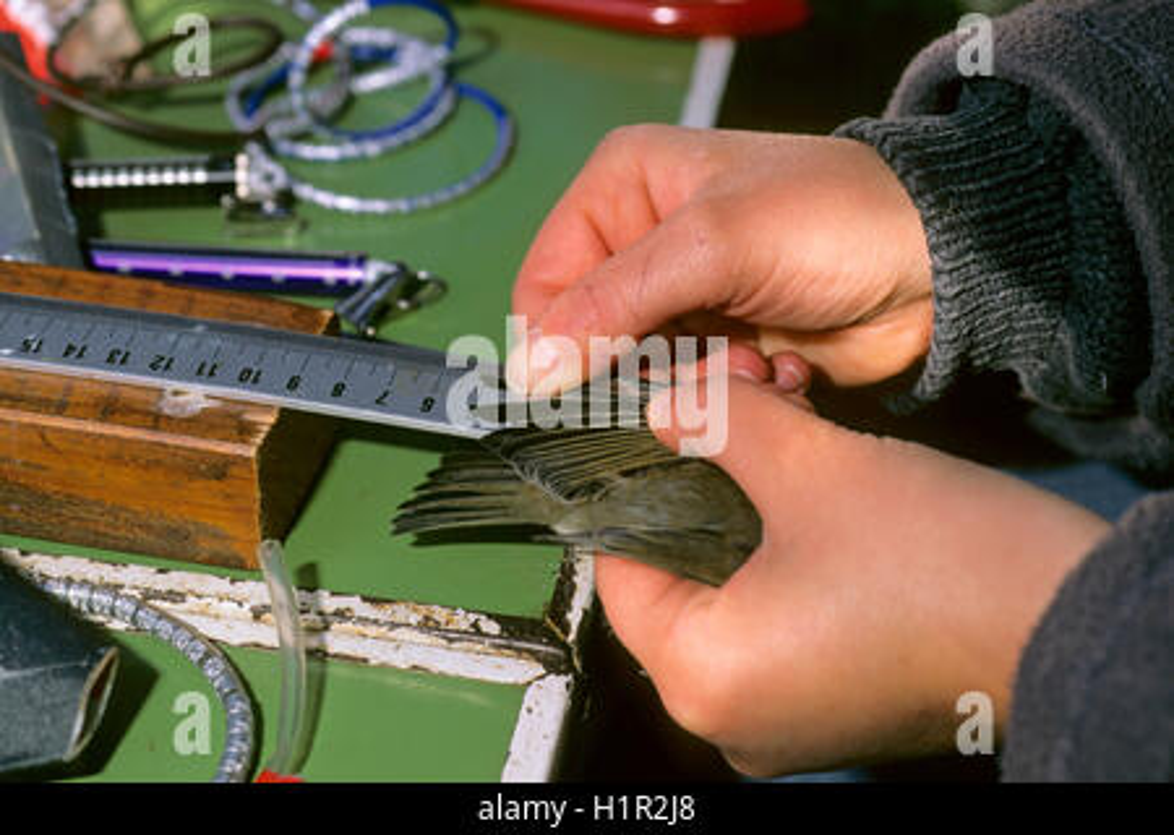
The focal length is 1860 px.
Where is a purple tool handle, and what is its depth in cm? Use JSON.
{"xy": [236, 267], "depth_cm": 44.5}
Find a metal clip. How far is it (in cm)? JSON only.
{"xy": [390, 296], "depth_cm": 43.9}
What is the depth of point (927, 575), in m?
0.345
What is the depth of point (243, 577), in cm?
38.4
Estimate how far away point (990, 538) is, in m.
0.345
